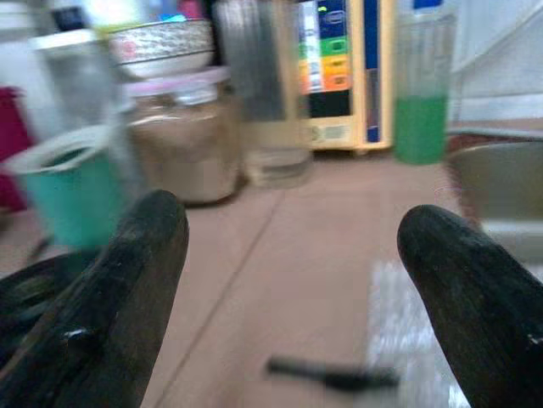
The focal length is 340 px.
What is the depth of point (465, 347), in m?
0.071
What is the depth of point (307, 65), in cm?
42.9
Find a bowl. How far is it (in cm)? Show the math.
Position in the image: (165, 48)
Edge pixels: (114, 55), (212, 42)
Size in pixels = sqrt((212 - 114)^2 + (55 - 42)^2) = 99 px
True size ≈ 10.6 cm
Distance from the camera = focal length * true size / size in pixels = 340 * 10.6 / 99 = 36.4 cm
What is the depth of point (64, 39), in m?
0.378
